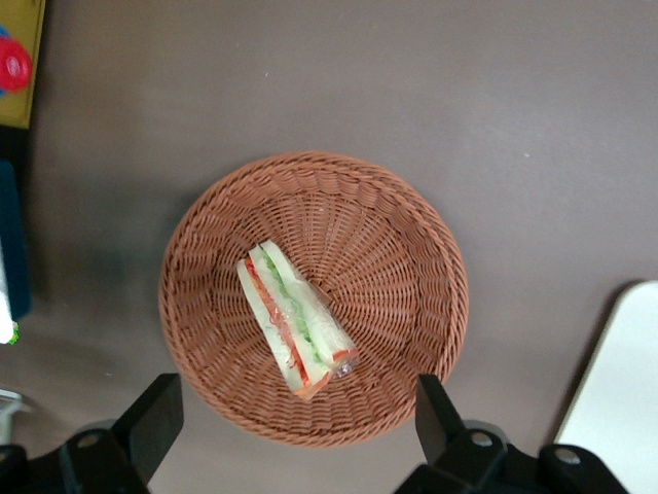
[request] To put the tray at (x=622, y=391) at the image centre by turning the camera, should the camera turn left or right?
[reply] right
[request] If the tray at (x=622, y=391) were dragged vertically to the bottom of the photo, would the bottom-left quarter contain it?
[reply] no
